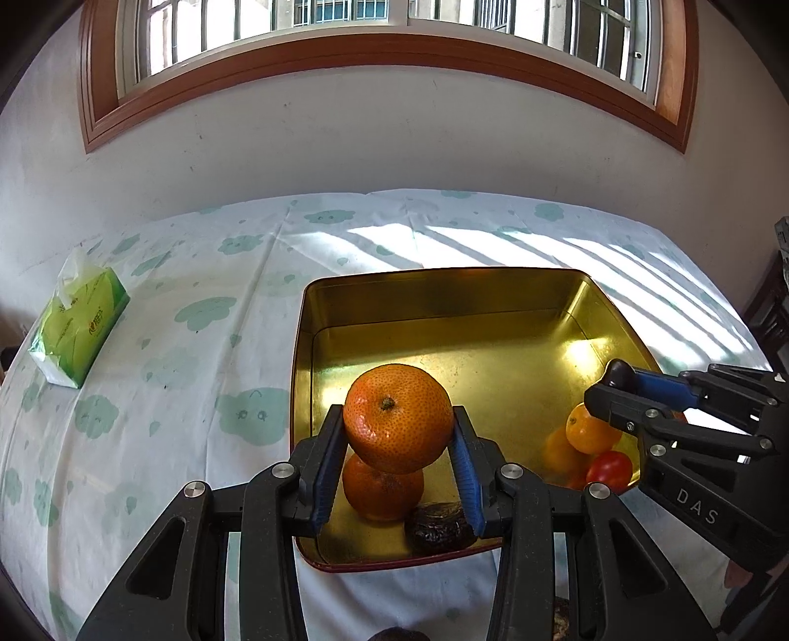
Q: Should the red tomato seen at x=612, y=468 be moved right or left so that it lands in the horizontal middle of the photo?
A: left
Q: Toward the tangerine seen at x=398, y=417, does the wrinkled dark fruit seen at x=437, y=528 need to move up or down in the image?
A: up
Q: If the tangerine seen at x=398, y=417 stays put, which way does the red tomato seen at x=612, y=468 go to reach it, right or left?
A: left
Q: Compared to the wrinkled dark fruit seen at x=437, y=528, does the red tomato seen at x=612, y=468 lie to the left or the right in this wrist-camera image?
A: right
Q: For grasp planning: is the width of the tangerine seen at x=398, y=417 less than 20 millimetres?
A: No.
